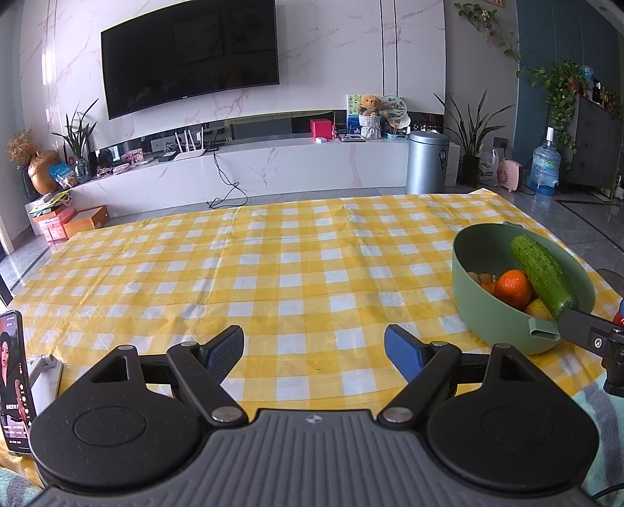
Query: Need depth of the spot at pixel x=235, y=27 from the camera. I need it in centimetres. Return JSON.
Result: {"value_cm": 129.6}
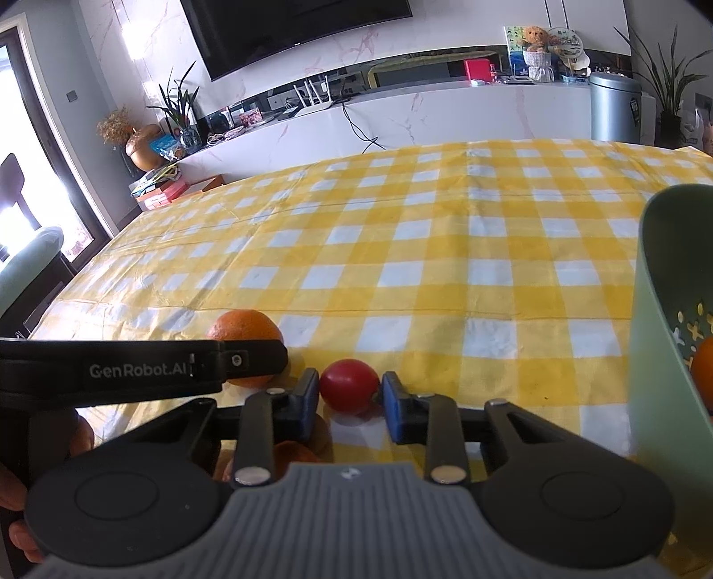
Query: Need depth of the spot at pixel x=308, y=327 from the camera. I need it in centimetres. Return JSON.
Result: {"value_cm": 22.1}
